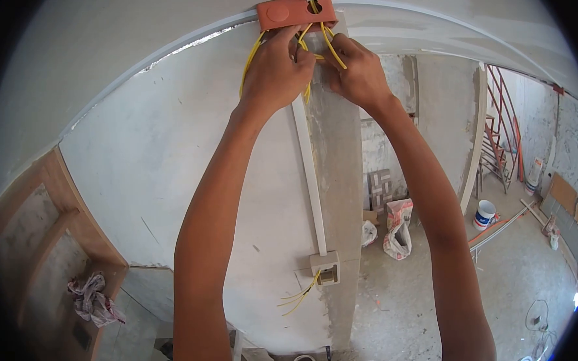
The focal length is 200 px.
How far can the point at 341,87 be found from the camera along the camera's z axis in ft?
0.844

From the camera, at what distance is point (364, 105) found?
271 mm

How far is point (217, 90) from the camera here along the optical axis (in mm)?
308

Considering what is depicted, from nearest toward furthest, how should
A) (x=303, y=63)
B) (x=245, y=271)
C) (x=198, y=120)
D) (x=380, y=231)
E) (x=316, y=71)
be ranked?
(x=303, y=63) < (x=316, y=71) < (x=198, y=120) < (x=245, y=271) < (x=380, y=231)

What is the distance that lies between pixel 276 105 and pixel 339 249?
1.452ft

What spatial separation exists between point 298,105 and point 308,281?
547 millimetres

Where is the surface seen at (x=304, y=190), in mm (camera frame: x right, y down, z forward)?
(32, 20, 410)

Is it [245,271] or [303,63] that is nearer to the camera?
[303,63]

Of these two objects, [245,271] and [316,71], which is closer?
[316,71]

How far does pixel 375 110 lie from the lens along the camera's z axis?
0.865 ft

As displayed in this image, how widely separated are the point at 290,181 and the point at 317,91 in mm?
180

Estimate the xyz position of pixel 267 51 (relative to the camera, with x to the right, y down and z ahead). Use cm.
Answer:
(-2.5, -14.8, 19.4)

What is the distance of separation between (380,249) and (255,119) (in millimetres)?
2401

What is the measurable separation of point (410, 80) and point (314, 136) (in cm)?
250.8

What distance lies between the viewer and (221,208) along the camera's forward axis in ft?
0.690

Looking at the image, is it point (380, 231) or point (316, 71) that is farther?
point (380, 231)

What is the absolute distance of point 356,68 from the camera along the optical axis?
218 mm

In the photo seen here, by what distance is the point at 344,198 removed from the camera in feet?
1.409

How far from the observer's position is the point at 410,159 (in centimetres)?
25.3

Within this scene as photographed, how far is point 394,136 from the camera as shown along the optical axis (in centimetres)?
26.0

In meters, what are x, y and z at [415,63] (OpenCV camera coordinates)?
(1.605, -1.518, 1.873)

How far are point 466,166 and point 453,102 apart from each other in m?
0.653

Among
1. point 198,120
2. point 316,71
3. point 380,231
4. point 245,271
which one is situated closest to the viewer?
point 316,71
